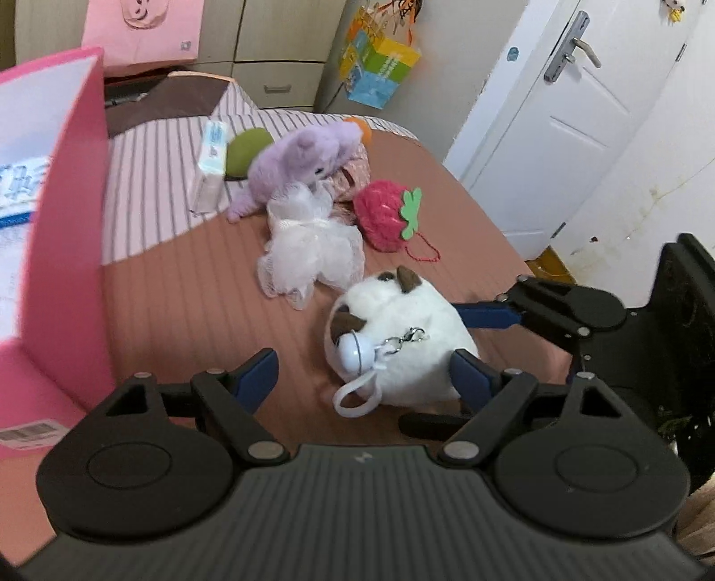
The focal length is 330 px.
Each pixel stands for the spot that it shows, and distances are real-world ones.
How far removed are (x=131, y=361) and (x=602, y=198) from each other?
1.622 metres

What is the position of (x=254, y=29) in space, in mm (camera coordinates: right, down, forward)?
(-326, -751, 770)

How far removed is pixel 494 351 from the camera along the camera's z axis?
0.249 metres

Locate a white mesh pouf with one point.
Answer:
(308, 251)

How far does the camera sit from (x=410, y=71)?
2.383ft

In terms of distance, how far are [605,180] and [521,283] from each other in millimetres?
1397

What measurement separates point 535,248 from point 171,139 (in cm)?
152.1

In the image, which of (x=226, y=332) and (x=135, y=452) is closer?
(x=135, y=452)

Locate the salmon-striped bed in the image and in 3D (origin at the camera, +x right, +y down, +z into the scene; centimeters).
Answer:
(178, 303), at (-11.5, 1.7, 18.8)

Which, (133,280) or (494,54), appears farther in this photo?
(494,54)

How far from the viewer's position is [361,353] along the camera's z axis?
0.461 feet

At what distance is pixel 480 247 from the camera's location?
0.337 m

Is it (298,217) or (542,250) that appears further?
(542,250)

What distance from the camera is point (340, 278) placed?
0.719ft

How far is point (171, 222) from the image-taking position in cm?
22.4

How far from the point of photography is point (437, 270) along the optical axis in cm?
28.7

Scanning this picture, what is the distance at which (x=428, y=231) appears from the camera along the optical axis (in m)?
0.319

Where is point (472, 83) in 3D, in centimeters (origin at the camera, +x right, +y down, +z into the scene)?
(24.0, -41.6, 60.5)

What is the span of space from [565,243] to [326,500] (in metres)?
1.685
